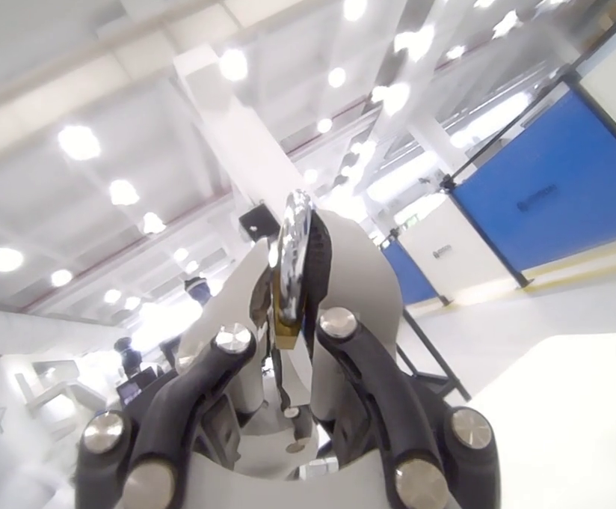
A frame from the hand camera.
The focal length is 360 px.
What's the straight distance from the spot at (352, 105) over to the spot at (519, 72)? Reply in plain English. -> In the real scene, the spot at (352, 105) and the spot at (519, 72) are separated by 10.3 feet, point to point.
How far is the spot at (84, 192) from where the picture was taken? Reply in plain English. -> The spot at (84, 192) appears at a camera distance of 13.1 feet.
Please estimate how far the spot at (580, 102) lies from the spot at (80, 144). Reply in plain English. -> The distance from the spot at (580, 102) to the spot at (80, 144) is 13.2 feet.
Camera-wise, the spot at (580, 102) or the spot at (411, 49), which is closer? Reply in plain English. -> Measured from the camera, the closer of the spot at (580, 102) and the spot at (411, 49) is the spot at (580, 102).
Which is closer to where the photo was taken from, the spot at (352, 105) or the spot at (80, 144)? Reply in plain English. -> Looking at the spot at (352, 105) and the spot at (80, 144), the camera sits closer to the spot at (80, 144).
